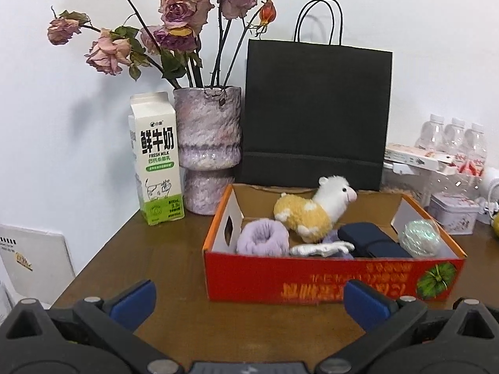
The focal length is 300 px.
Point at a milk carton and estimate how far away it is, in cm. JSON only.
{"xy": [152, 123], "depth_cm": 46.0}
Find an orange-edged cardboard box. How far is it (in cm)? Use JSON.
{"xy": [235, 278], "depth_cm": 32.4}
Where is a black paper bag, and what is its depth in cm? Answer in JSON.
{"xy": [316, 101], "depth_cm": 46.8}
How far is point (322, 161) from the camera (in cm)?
50.4
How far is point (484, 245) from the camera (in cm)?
45.6
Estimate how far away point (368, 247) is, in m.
0.372
